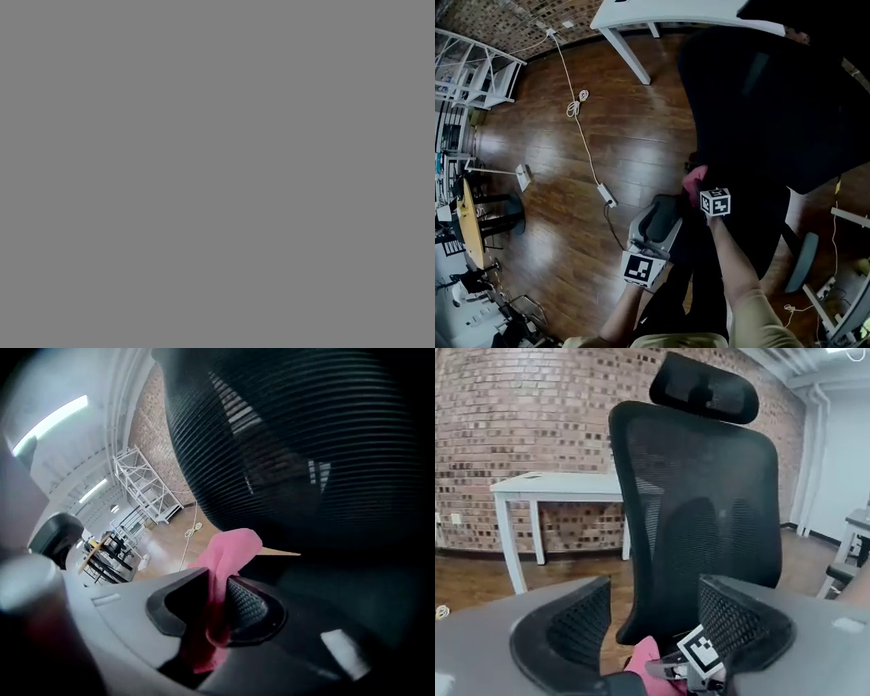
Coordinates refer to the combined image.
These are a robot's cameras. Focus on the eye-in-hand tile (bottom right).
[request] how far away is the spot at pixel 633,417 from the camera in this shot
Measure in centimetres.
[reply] 30.1 centimetres
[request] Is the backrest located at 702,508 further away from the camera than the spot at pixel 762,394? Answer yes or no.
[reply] No
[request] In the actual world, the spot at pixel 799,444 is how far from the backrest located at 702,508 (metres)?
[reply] 3.077 metres
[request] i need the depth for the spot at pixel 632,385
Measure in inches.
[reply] 39.4 inches
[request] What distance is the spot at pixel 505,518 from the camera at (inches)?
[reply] 23.2 inches
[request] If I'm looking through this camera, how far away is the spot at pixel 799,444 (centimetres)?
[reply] 200.5 centimetres
